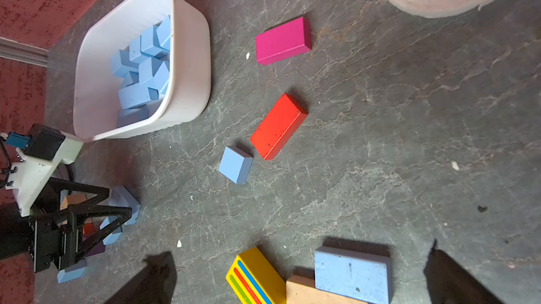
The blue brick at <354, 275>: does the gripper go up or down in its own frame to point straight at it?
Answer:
It's down in the gripper's frame.
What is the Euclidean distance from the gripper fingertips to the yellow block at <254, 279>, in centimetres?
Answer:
approx 16.3 centimetres
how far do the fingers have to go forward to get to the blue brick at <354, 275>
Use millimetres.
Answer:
68 millimetres or so.
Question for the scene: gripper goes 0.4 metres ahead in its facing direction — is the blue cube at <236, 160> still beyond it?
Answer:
No.
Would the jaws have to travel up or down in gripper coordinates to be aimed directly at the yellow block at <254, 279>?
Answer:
The gripper should go down.
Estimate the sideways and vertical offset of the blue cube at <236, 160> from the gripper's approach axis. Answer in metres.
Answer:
Move the gripper 0.066 metres left and 0.069 metres down.
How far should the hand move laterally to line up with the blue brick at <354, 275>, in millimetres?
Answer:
Maybe 43 millimetres right.
